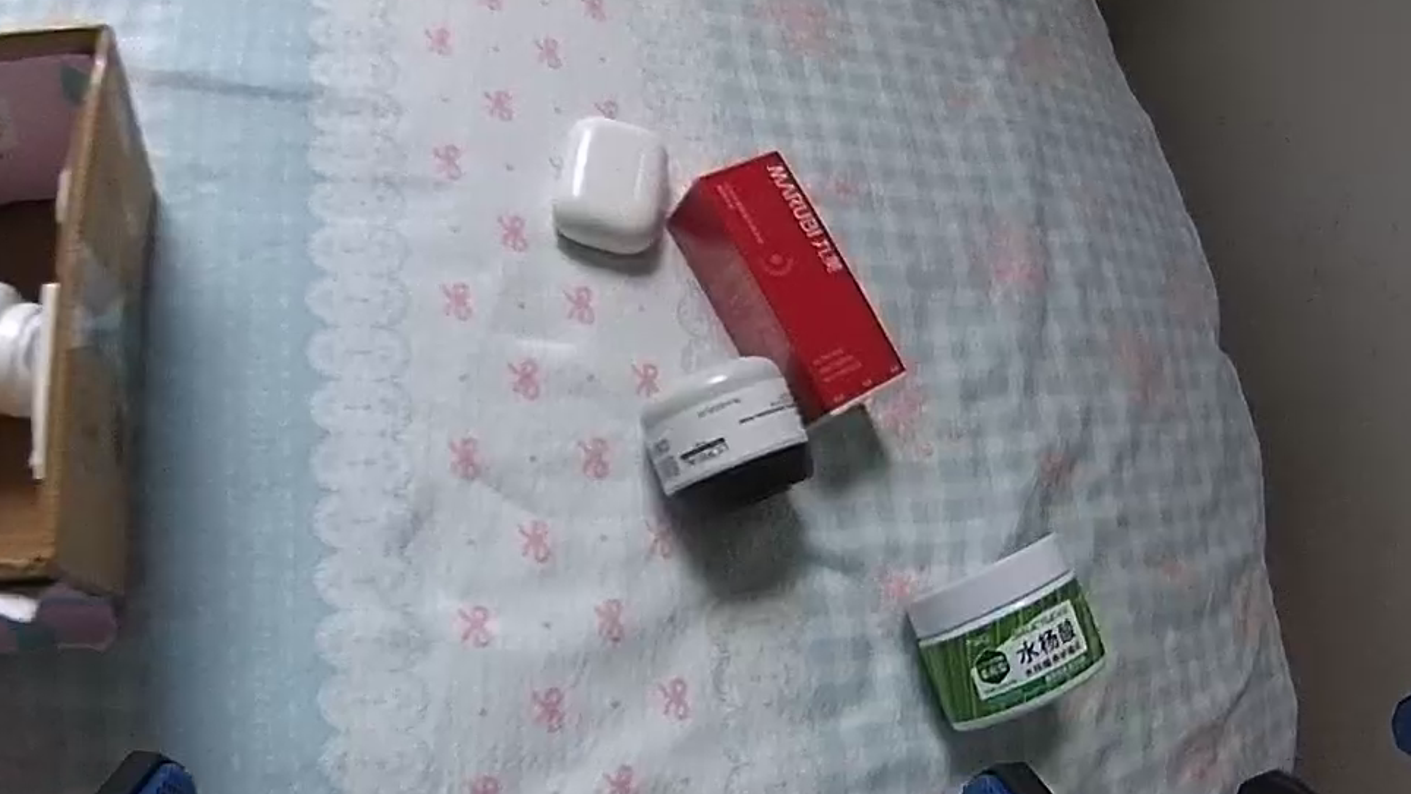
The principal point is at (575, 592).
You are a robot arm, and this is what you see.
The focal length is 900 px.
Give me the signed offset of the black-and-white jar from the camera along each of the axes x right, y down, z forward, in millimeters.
(49, -21, 298)
